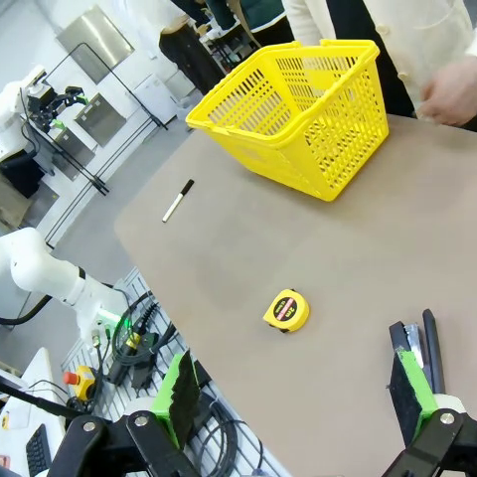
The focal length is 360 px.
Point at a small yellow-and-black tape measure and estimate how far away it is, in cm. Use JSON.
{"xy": [286, 311], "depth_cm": 51.8}
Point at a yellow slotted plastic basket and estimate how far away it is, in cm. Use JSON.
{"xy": [349, 119], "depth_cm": 54.1}
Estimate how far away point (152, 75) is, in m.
3.82
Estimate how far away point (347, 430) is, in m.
0.40
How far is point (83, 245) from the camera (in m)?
3.48
